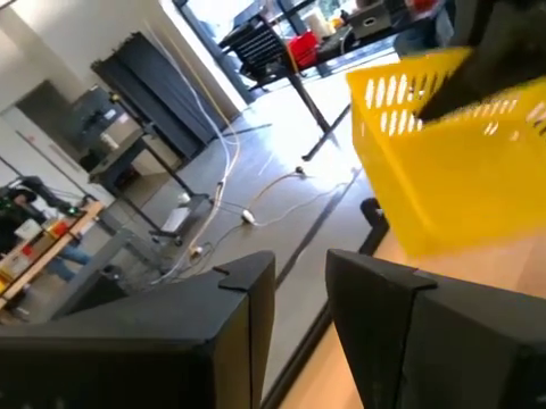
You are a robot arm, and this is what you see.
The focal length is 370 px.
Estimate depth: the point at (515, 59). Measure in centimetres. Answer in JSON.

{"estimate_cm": 22.0}

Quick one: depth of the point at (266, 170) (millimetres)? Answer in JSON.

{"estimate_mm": 4189}

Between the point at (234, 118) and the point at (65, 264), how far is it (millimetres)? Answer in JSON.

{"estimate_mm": 3212}

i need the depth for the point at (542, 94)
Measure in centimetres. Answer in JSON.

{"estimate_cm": 26.6}

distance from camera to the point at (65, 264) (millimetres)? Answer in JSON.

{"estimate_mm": 3781}

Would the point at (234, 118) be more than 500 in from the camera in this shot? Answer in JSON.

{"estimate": false}

